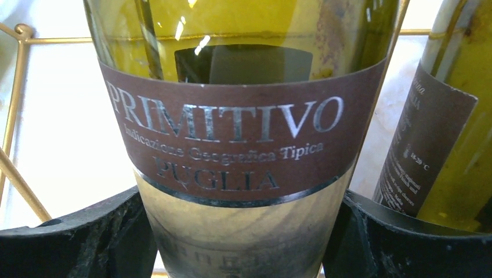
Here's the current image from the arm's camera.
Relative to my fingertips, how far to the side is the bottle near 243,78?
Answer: 0.3 cm to the right
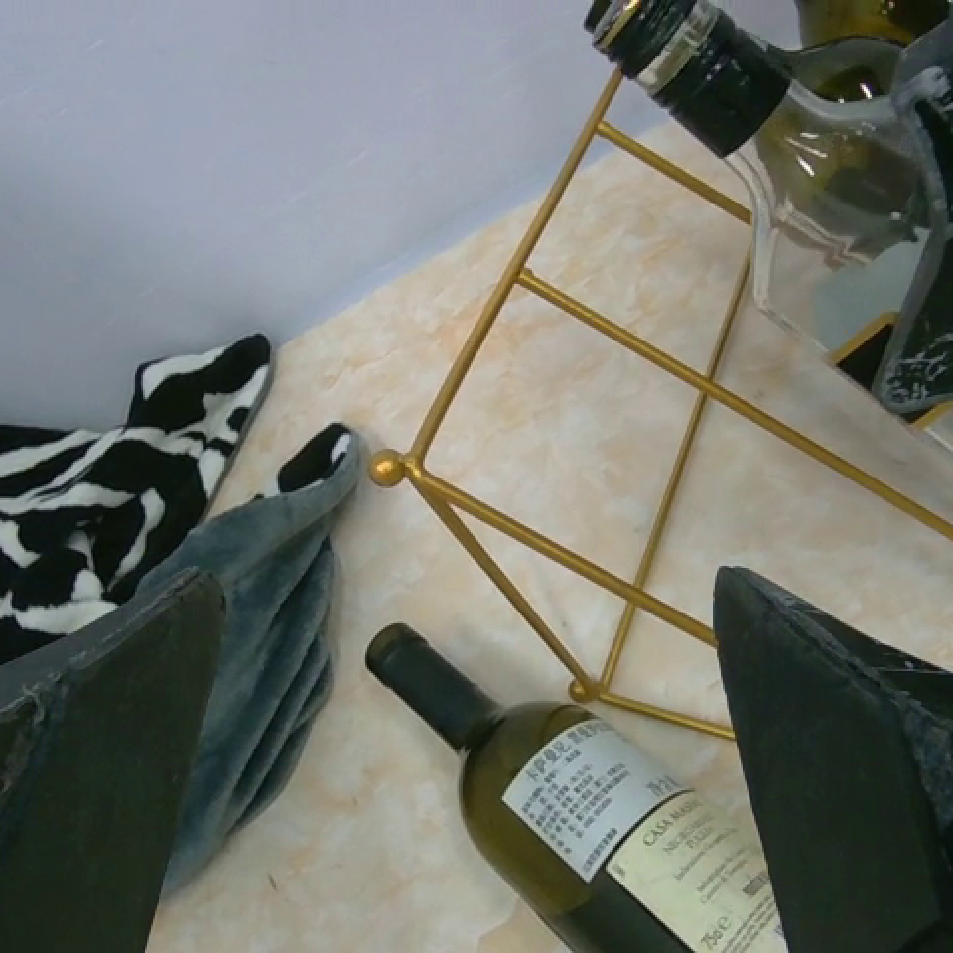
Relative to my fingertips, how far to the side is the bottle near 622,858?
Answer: 5.4 cm to the right
